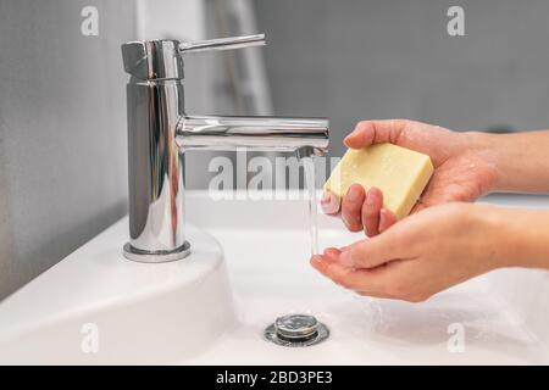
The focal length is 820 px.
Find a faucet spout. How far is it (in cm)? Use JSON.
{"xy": [254, 133], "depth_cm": 64.9}
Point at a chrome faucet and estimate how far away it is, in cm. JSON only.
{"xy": [183, 134], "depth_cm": 66.1}
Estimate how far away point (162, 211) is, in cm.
67.4
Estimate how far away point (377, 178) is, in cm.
65.7
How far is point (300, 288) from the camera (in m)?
0.752
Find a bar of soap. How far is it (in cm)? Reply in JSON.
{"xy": [384, 174], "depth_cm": 65.2}
